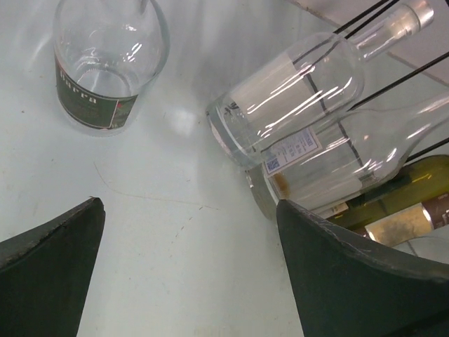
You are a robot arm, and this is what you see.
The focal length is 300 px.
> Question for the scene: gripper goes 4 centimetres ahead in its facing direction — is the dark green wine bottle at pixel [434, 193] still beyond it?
Yes
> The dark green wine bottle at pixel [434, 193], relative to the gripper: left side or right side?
Right
